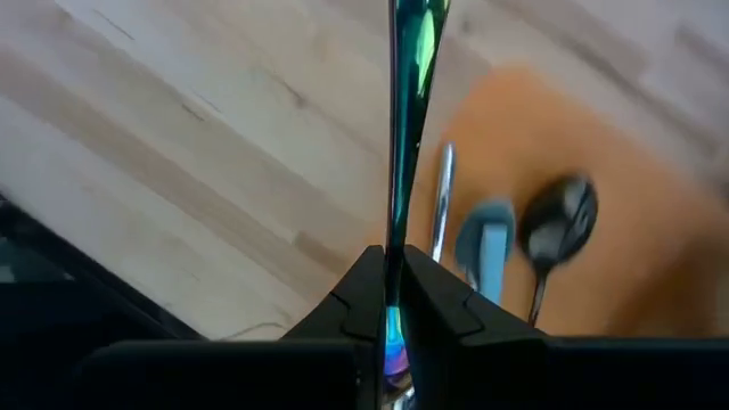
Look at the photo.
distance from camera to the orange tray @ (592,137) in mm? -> 246
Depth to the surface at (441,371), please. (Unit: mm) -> 72
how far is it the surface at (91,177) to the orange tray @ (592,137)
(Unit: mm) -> 354
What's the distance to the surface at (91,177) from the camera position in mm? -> 271
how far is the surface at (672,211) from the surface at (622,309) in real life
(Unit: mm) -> 74
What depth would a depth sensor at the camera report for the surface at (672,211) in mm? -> 248
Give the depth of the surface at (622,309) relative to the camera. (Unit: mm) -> 254
